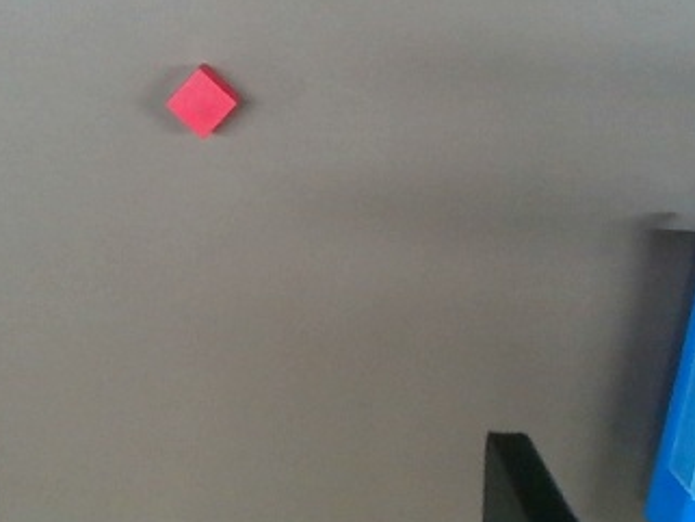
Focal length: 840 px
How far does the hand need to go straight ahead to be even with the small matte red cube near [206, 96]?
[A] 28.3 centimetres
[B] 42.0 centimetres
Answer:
[B]
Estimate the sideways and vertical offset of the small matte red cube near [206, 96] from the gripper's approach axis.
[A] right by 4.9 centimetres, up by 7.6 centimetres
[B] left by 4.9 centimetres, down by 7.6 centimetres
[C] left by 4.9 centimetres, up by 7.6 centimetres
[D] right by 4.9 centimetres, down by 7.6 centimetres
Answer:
[C]
